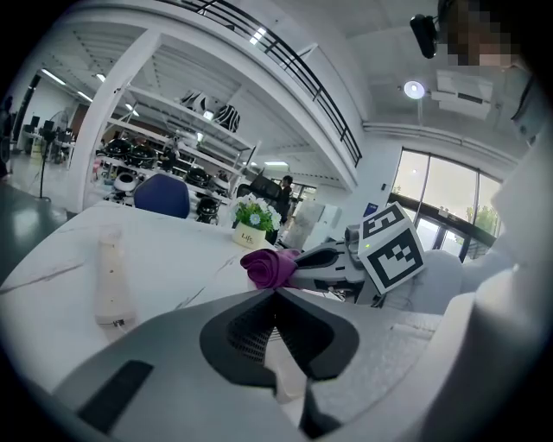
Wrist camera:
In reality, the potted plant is 183 millimeters wide.
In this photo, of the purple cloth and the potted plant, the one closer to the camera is the purple cloth.
